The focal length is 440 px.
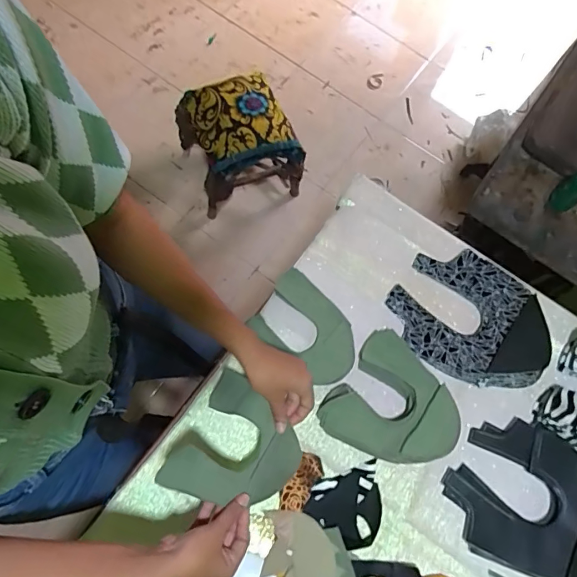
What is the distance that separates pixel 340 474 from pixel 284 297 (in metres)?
0.268

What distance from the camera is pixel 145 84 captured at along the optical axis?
5.242 feet

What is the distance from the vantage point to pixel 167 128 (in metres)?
1.564

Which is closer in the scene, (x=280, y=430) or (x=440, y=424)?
(x=280, y=430)

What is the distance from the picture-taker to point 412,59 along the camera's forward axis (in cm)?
185.8

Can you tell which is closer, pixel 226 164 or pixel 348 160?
pixel 226 164

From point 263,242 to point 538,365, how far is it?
103.2cm

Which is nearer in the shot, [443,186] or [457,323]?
[457,323]

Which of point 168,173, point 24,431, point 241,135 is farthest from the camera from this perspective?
point 168,173

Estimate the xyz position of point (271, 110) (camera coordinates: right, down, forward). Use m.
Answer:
(-0.048, -0.507, 1.238)

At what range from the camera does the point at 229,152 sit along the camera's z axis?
1.196m

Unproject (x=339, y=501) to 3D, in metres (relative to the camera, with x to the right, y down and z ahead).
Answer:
(0.070, 0.291, 0.594)

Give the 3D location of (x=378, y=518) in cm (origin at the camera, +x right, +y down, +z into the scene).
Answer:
(12.2, 31.3, 59.2)

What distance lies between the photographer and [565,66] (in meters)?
0.897

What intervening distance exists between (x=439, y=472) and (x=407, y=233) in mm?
371

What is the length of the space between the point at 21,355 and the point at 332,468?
46.8 centimetres

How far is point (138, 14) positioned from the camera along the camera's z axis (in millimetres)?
1688

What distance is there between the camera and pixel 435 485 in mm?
611

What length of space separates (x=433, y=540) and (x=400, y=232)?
45.7 cm

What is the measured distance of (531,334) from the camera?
0.637 m

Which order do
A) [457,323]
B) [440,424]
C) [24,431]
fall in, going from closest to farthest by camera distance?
[24,431] < [440,424] < [457,323]

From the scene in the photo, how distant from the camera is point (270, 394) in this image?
0.502 metres

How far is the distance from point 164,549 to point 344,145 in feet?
4.984
